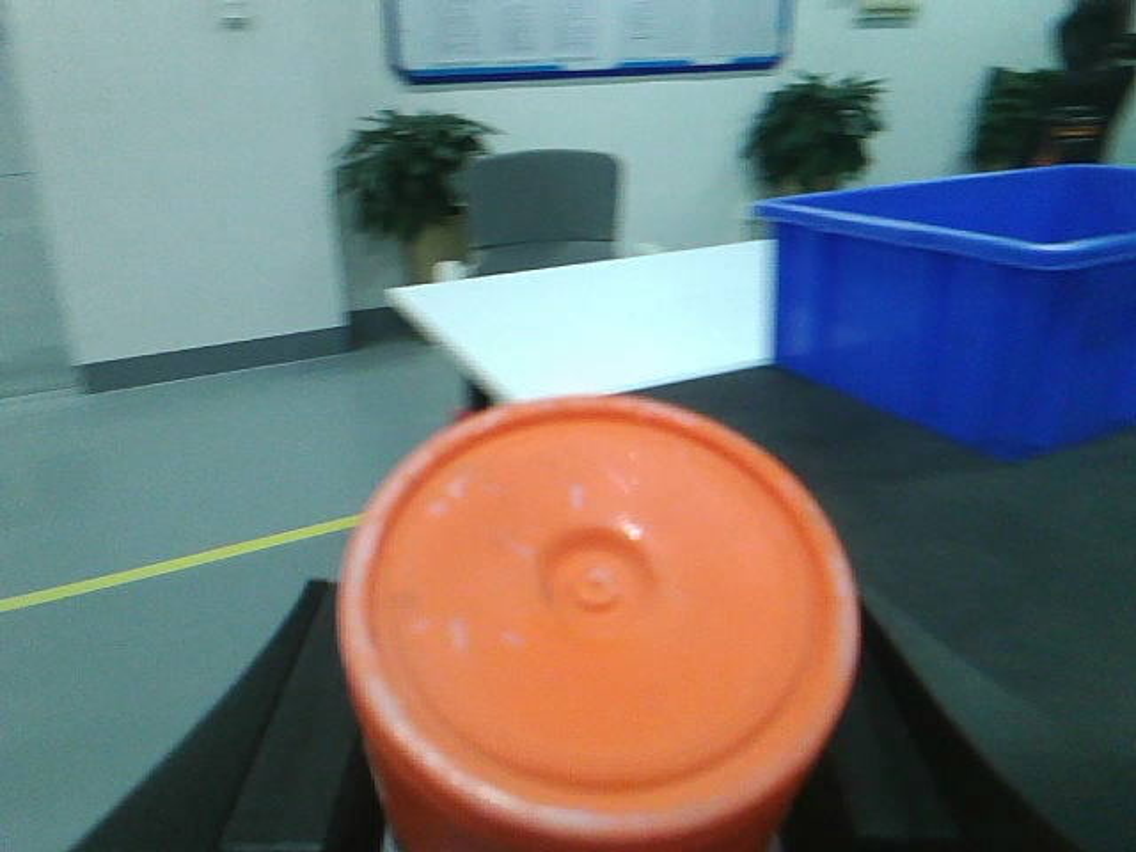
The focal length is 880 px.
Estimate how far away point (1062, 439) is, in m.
0.71
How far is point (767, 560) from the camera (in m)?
0.09
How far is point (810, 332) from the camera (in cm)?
88.3
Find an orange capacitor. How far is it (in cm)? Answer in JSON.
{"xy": [599, 613], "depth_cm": 8.6}
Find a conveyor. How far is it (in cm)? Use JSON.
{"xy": [994, 568], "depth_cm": 57.5}
